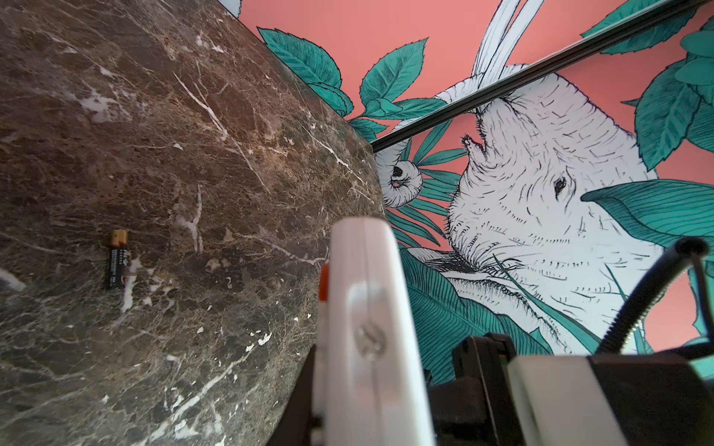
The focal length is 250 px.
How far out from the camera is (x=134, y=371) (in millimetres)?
188

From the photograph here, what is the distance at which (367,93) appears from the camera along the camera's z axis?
2.296 feet

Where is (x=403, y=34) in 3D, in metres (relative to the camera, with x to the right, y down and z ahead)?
(0.121, -0.376, 0.556)

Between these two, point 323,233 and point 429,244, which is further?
point 429,244

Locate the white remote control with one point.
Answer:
(367, 293)

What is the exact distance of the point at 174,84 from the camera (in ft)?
0.921

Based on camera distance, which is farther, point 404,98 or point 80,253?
point 404,98

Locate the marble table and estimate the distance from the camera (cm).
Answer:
[185, 154], 27.0 cm

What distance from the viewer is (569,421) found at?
7.5 cm

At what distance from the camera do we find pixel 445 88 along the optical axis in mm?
747

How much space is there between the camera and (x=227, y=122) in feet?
1.092

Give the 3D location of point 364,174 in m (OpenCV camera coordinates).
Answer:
(0.046, -0.113, 0.746)

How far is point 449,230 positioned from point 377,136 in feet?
1.288

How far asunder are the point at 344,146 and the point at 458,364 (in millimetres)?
560

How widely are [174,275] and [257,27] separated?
0.451 metres

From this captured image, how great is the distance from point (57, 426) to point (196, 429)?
91 millimetres

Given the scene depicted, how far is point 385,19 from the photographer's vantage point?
515mm

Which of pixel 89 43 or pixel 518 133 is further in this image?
pixel 518 133

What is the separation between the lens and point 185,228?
0.814 ft
